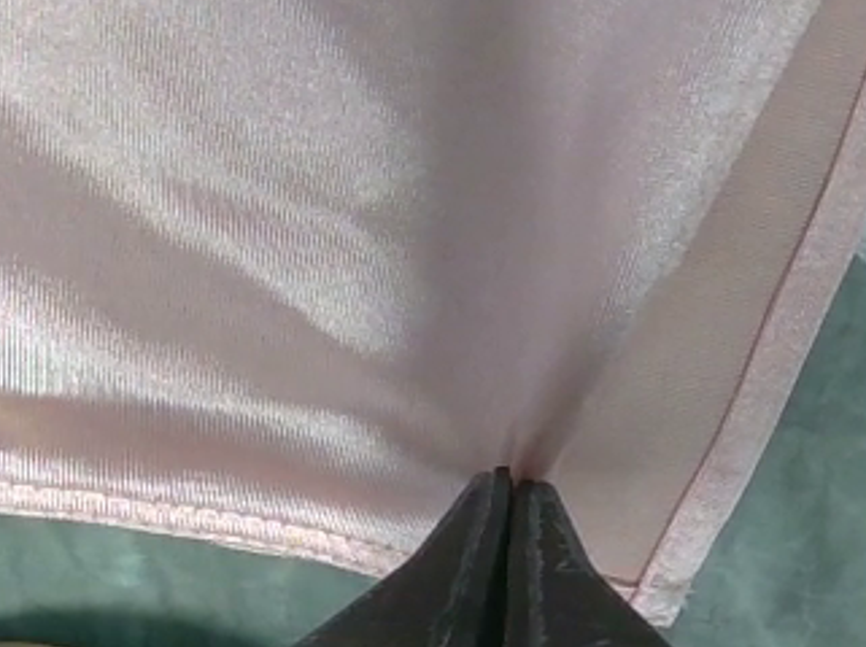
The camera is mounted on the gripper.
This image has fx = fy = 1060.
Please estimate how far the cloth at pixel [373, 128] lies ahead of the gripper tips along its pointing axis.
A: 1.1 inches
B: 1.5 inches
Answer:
A
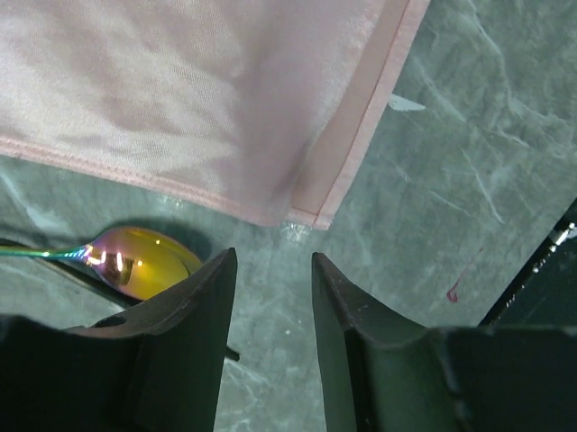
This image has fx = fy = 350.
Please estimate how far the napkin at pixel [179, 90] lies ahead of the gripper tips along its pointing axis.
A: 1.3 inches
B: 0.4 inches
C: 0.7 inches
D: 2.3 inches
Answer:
D
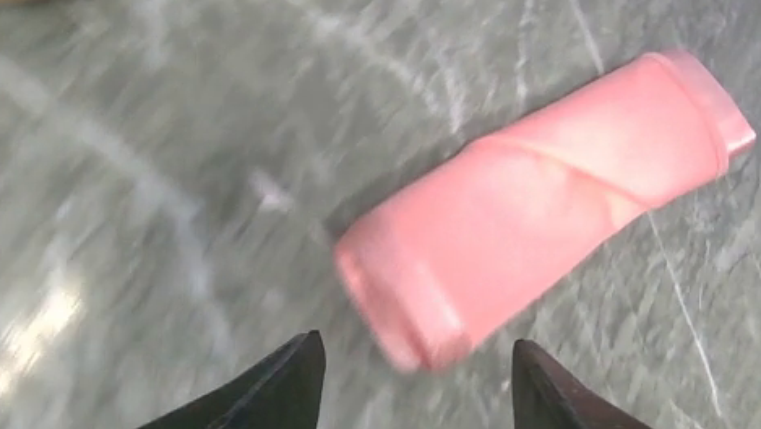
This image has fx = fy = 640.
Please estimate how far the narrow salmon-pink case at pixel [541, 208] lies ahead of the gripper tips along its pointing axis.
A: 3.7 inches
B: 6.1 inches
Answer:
B
